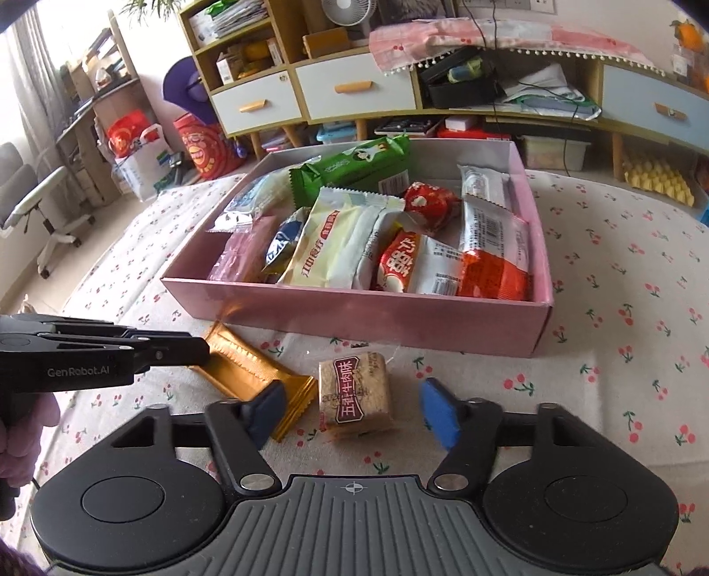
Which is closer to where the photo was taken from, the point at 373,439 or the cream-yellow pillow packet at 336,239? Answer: the point at 373,439
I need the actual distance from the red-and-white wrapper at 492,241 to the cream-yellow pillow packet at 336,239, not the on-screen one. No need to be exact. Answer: 9 cm
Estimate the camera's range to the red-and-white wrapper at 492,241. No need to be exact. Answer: 17 cm
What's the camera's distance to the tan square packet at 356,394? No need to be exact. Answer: 15 cm
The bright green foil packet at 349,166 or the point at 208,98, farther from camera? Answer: the point at 208,98
